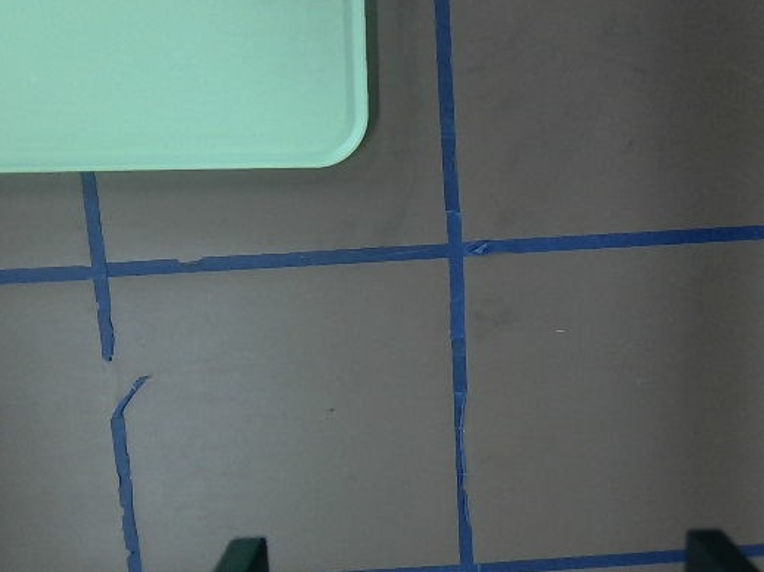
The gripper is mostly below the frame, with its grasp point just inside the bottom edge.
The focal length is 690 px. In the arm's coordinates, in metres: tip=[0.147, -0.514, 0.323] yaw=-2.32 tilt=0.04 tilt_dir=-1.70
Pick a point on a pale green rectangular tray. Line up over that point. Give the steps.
Pale green rectangular tray: at (96, 58)
Where the gripper would land: (427, 348)
Error right in the picture ≈ -0.213 m
Error up in the picture ≈ 0.199 m
Picture right, in the arm's axes = (cos(yaw), sin(yaw)) = (cos(-2.32), sin(-2.32)) = (-0.681, -0.732)
Picture up, in the arm's axes = (-sin(yaw), cos(yaw)) = (0.732, -0.681)
Move = error right × picture right + error up × picture up = -0.213 × (-0.681, -0.732) + 0.199 × (0.732, -0.681) = (0.291, 0.020) m
Target = tip + move = (0.147, -0.514) + (0.291, 0.020) = (0.438, -0.494) m
Distance to move = √(0.291² + 0.020²) = 0.292 m
Lined up before the move (within 0.02 m)? 0.292 ≥ 0.02, so no
